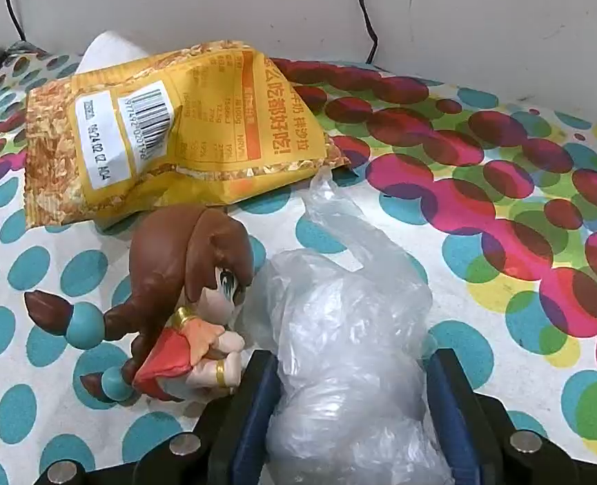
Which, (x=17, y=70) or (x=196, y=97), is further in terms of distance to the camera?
(x=17, y=70)

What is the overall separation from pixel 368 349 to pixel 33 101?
0.185m

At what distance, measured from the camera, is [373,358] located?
0.302 ft

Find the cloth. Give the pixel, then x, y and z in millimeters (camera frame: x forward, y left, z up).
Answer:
(559, 235), at (149, -105, 3)

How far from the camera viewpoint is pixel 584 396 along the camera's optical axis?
0.107 metres

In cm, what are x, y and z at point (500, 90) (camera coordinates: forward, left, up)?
(22.2, -11.8, 9.3)

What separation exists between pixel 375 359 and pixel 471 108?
0.569ft

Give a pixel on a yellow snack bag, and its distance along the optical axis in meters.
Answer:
(172,139), 0.149 meters

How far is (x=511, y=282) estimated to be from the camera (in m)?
0.139

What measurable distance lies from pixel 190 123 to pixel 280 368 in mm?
99

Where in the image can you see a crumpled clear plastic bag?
(352, 374)

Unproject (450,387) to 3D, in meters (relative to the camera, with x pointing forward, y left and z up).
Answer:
(0.089, -0.034, -0.034)

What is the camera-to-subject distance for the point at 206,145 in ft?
0.532

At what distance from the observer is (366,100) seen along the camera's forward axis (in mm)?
223

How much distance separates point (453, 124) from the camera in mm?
203

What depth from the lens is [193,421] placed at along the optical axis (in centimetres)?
12.1

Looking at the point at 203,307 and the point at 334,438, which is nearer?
the point at 334,438

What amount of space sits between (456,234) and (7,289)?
0.656 feet

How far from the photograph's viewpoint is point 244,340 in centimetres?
11.8

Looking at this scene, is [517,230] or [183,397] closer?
[183,397]
